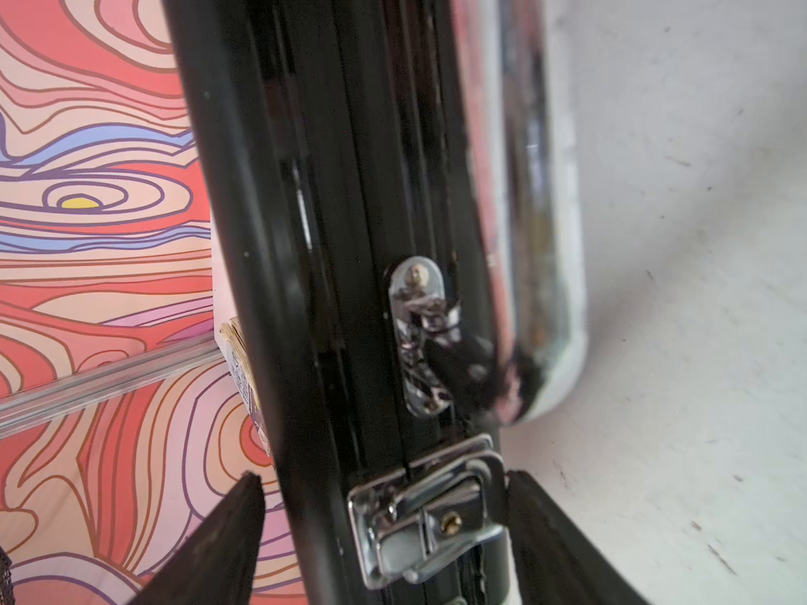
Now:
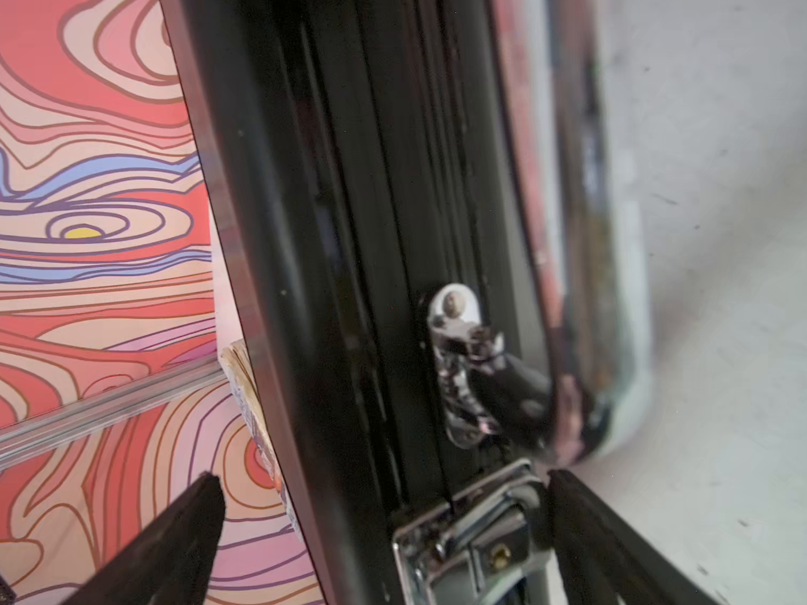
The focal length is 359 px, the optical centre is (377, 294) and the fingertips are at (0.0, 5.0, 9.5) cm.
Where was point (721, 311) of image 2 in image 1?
[729, 271]
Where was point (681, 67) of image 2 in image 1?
[702, 27]
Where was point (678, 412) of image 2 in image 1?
[680, 373]
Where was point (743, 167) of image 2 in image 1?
[758, 128]
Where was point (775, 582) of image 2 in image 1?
[765, 534]
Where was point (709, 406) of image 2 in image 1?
[711, 365]
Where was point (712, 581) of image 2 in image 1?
[704, 537]
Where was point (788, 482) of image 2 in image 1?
[784, 437]
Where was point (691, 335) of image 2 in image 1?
[697, 296]
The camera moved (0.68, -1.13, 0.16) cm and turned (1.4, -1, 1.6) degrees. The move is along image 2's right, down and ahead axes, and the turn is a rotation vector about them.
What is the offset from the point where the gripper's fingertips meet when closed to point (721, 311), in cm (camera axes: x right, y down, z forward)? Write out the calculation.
In image 1: (729, 271)
Lens distortion: small
Without the rotation = (729, 271) rotated by (-1.4, 1, -1.6) degrees = (740, 269)
Shift in y = 269 - 311 = -42 px
Pixels from centre = 269 - 294 = -25 px
Depth = (focal length * move down - pixels from centre * move ahead) / shift = (359 * (-1.13) - (-25) * 0.16) / (-42) = (-405.67 - (-4)) / (-42) = -401.67 / (-42) = 9.6 cm
Right of the camera = (x - centre x) * depth / focal length = (721 - 377) * 9.6 / 359 = 9.2 cm
Down from the camera = (y - centre y) * depth / focal length = (311 - 294) * 9.6 / 359 = 0.5 cm
Offset = (right, down, depth) - fingertips = (9.2, 0.5, 9.6) - (0.0, 5.0, 9.5) = (9.2, -4.5, 0.1) cm
Between the fingers? no
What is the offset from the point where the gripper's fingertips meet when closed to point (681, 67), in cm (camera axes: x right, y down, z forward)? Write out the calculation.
In image 1: (702, 27)
Lens distortion: small
Without the rotation = (702, 27) rotated by (-1.4, 1, -1.6) degrees = (700, 27)
Shift in y = 27 - 67 = -40 px
Pixels from centre = 27 - 294 = -267 px
Depth = (focal length * move down - pixels from centre * move ahead) / shift = (359 * (-1.13) - (-267) * 0.16) / (-40) = (-405.67 - (-42.72)) / (-40) = -362.95 / (-40) = 9.1 cm
Right of the camera ≈ 7.7 cm
Down from the camera ≈ -5.4 cm
Offset = (right, down, depth) - fingertips = (7.7, -5.4, 9.1) - (0.0, 5.0, 9.5) = (7.7, -10.4, -0.4) cm
Between the fingers? no
